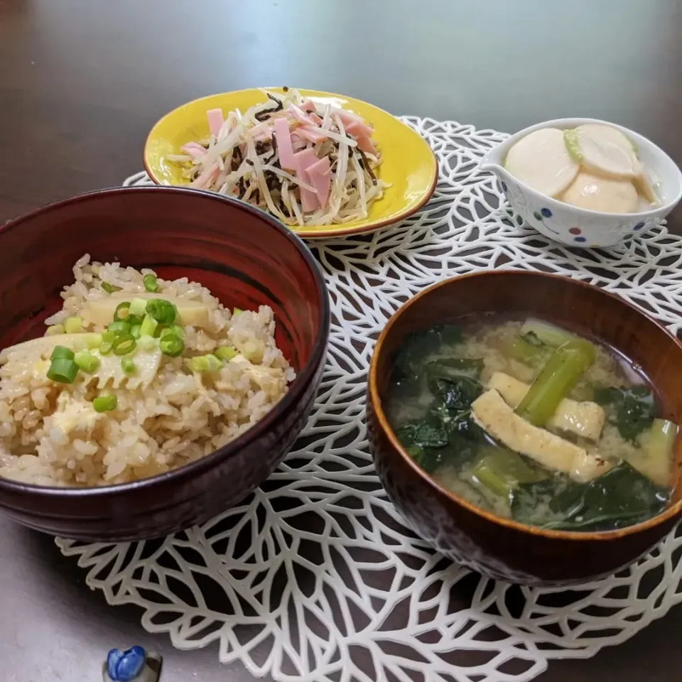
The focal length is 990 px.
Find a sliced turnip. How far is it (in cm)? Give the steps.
Location: (602, 195)
Opposite edges: (566, 190), (639, 199)
Size in the image = sqrt((639 - 566)**2 + (199 - 190)**2) = 74 px
True size ~ 3.5 cm
Depth = focal length * true size / size in the image = 990 * 3.5 / 74 = 46.8 cm
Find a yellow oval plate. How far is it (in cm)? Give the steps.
Location: (388, 141)
Opposite edges: (152, 128), (435, 177)
Size in the image = sqrt((435 - 152)**2 + (177 - 128)**2) = 287 px
True size ~ 15.8 cm
Depth = focal length * true size / size in the image = 990 * 15.8 / 287 = 54.5 cm
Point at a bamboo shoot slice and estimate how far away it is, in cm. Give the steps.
Location: (112, 301)
Opposite edges: (84, 307), (207, 310)
Size in the image = sqrt((207 - 84)**2 + (310 - 307)**2) = 123 px
True size ~ 4.9 cm
Depth = focal length * true size / size in the image = 990 * 4.9 / 123 = 39.4 cm
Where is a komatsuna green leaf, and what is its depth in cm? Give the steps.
Location: (591, 501)
Opposite edges: (511, 509), (669, 494)
Size in the image = sqrt((669 - 511)**2 + (509 - 494)**2) = 159 px
True size ~ 5.6 cm
Depth = focal length * true size / size in the image = 990 * 5.6 / 159 = 34.9 cm
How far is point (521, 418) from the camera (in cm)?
36.7
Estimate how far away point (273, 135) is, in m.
0.54
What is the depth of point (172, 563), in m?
0.36
